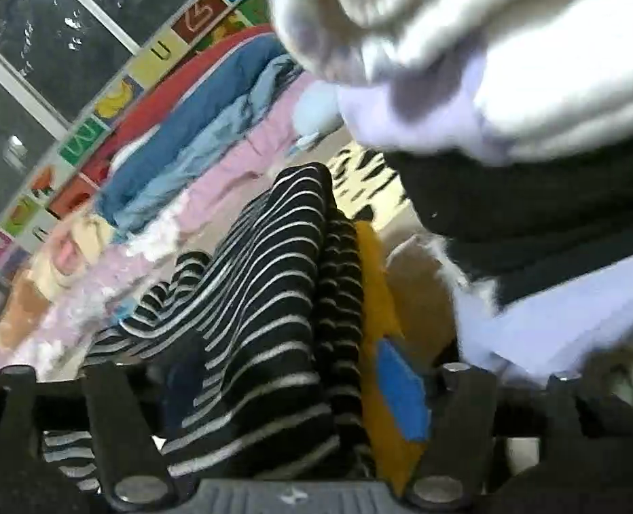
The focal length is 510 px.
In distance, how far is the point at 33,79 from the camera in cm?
133.4

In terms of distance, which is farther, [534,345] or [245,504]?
[534,345]

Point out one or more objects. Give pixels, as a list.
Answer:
- yellow garment [375,309]
- striped garment [269,282]

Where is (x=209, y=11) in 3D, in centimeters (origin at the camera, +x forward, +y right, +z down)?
(125.5, -29.0, -67.2)

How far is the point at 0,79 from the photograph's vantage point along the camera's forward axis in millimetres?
1321

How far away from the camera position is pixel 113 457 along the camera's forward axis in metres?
0.061

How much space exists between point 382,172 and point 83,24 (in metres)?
1.272

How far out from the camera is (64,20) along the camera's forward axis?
4.155 feet

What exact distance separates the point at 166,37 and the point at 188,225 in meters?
0.653

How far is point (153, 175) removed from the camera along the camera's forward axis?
997mm

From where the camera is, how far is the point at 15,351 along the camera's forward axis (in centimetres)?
119.8

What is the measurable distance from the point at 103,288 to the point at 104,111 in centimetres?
59.5

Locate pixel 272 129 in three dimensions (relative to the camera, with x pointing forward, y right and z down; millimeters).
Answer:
(917, -80, -236)

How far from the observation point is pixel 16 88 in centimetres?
134.2

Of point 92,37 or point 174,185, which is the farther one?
point 92,37

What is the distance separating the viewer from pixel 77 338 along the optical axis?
105.0 centimetres

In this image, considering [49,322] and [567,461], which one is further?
[49,322]

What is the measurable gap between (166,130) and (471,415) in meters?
1.030
